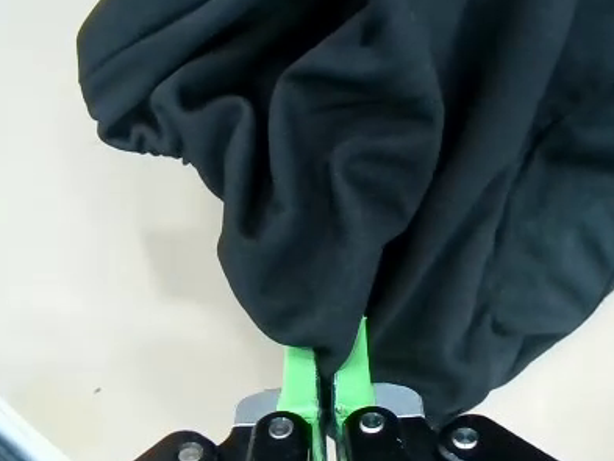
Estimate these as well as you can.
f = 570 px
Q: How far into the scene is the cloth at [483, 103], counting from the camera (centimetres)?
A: 13 cm
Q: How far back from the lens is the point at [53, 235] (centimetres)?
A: 20 cm
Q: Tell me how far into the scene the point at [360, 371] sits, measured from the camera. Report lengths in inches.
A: 5 in
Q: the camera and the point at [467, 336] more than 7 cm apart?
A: Yes
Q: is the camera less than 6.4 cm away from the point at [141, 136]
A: No
